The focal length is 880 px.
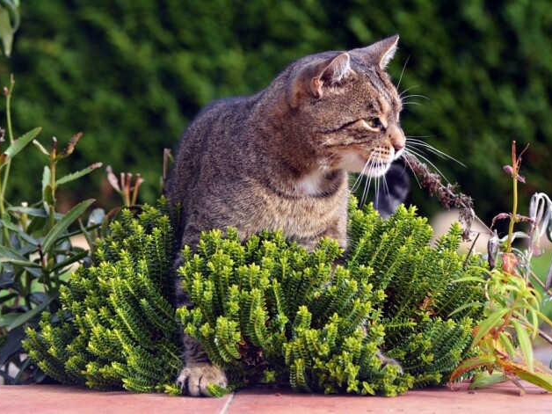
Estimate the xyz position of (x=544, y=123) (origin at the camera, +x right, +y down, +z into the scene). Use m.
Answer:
(2.24, -0.70, 7.33)

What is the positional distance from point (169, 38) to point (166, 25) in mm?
168

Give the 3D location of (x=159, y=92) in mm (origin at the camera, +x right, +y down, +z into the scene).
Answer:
(-926, -909, 6989)

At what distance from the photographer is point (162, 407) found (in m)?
2.67

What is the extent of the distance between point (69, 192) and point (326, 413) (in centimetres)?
528

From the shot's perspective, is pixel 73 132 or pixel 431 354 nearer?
pixel 431 354

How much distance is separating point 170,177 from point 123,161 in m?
3.40

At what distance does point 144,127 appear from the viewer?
23.3 feet

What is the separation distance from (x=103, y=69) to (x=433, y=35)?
8.74 feet

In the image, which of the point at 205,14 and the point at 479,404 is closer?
the point at 479,404

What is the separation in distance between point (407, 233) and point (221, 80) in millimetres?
4098

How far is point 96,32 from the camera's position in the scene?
7.10 meters

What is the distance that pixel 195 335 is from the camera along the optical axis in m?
2.79

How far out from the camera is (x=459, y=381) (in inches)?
119

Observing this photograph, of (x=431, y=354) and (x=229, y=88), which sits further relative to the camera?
(x=229, y=88)

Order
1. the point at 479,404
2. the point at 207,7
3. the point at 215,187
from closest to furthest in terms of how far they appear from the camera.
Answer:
the point at 479,404 → the point at 215,187 → the point at 207,7

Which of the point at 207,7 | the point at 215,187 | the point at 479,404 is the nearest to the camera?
the point at 479,404

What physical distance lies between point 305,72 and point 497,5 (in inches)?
178

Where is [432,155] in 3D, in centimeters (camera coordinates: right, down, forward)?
(133, -44, 748)

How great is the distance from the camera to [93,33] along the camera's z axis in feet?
23.5

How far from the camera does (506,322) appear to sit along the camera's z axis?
109 inches

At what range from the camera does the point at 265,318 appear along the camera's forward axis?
2.78 m

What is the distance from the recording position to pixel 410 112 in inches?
280
